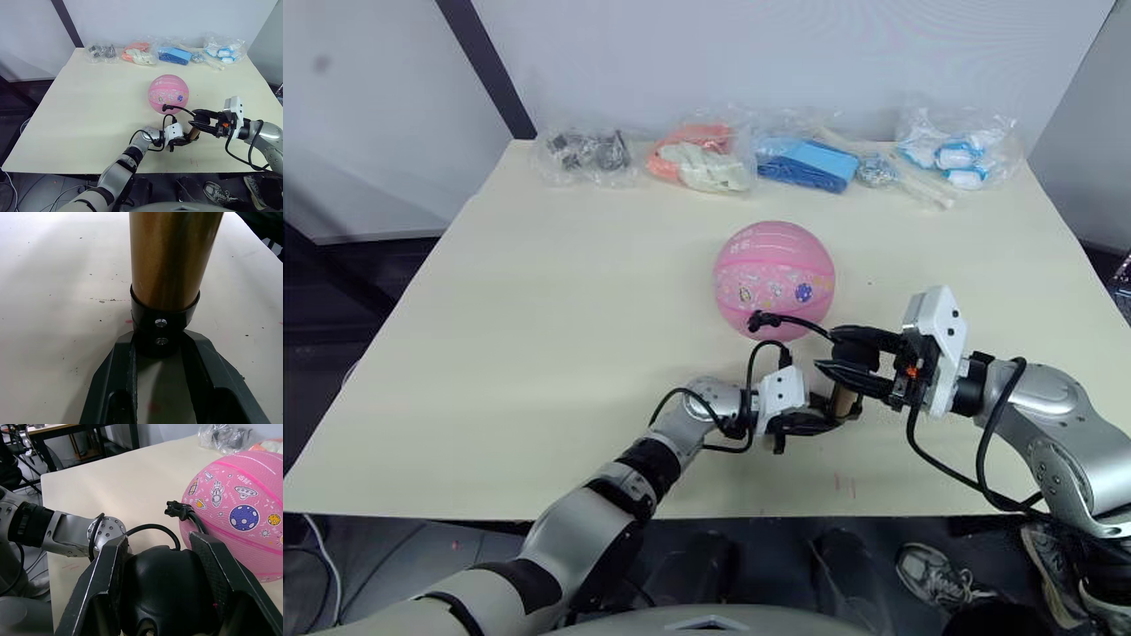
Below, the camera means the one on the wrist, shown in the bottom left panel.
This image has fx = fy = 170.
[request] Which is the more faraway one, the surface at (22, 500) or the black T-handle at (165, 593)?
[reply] surface at (22, 500)
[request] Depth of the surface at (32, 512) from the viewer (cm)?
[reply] 23
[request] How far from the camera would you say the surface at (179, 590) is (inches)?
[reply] 3
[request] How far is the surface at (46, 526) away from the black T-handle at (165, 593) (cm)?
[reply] 22
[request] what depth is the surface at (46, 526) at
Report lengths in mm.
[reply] 238
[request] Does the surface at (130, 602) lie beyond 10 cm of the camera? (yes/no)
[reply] No
